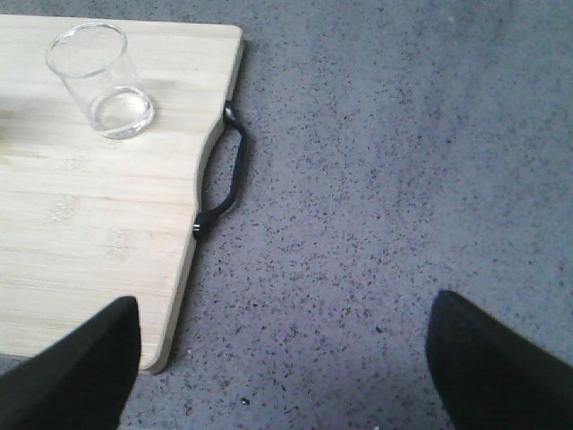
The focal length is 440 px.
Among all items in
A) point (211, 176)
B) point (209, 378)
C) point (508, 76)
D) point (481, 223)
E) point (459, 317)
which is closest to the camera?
point (459, 317)

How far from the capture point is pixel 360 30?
38.6 centimetres

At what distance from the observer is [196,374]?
0.24 m

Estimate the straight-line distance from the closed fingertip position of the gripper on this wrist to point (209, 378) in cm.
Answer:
14.4

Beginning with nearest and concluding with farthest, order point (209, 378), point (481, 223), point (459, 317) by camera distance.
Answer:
1. point (459, 317)
2. point (209, 378)
3. point (481, 223)

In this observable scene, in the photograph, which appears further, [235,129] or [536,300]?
[235,129]

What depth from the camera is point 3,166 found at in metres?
0.30

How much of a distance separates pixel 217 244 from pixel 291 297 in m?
0.06

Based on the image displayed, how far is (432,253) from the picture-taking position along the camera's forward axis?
0.900ft

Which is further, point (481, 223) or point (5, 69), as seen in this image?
point (5, 69)

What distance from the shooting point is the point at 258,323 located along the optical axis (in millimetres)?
255

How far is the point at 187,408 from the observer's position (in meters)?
0.23

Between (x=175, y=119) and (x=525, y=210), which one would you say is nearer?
(x=525, y=210)

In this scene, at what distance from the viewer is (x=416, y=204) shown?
293 mm

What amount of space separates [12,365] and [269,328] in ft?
0.47

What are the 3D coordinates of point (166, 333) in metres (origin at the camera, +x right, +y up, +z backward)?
(-0.066, -0.068, -0.236)

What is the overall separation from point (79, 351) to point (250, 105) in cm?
28.1

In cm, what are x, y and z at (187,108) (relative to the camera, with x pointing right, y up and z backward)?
(-7.5, 7.1, -32.2)

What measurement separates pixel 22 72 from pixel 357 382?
1.111 feet

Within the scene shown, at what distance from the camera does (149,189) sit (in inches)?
11.22

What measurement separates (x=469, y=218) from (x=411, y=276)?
58mm

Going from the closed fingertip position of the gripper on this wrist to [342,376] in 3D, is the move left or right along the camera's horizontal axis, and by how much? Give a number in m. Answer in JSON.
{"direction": "right", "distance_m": 0.028}

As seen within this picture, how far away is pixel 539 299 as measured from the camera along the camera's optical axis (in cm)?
25.7

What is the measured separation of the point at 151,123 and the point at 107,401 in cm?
25.0

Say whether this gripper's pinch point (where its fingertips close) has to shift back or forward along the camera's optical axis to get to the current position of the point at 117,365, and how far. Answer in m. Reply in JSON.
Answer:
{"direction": "back", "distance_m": 0.017}

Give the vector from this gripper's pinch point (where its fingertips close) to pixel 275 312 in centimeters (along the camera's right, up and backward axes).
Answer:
(-0.9, -3.1, -14.1)

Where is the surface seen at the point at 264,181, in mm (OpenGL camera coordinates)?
(-18, 17, -307)
